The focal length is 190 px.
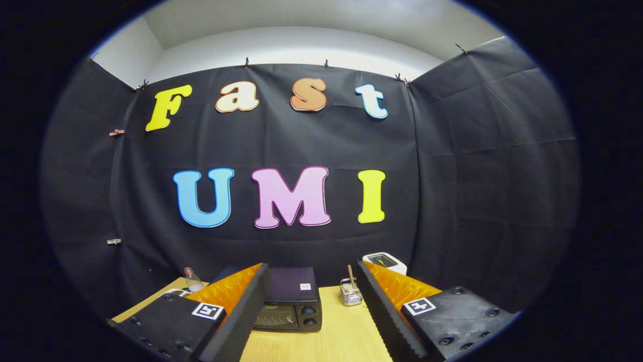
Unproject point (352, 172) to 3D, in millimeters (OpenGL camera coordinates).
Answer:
(164, 50, -966)

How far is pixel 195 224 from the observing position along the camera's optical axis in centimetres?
76.1

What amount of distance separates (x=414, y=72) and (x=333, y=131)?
1146mm

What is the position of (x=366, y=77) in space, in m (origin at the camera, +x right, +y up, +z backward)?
(0.315, 0.821, -1.090)

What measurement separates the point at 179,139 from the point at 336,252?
1092mm

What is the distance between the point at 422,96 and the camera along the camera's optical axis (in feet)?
3.596

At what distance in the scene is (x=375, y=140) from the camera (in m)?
1.027

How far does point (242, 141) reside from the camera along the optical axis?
33.83 inches

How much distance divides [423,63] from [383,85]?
0.867 m

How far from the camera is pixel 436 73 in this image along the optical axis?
37.69 inches

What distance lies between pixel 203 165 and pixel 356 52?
1.431 meters

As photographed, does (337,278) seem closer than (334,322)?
No

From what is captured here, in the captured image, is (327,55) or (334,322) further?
(327,55)

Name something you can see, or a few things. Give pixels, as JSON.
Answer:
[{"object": "tabletop", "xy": [336, 345]}]

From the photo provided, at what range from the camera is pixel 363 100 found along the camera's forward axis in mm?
1048

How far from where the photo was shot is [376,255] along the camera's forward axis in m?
0.705

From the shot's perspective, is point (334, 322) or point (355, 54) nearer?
point (334, 322)

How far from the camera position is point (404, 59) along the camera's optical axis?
4.097ft
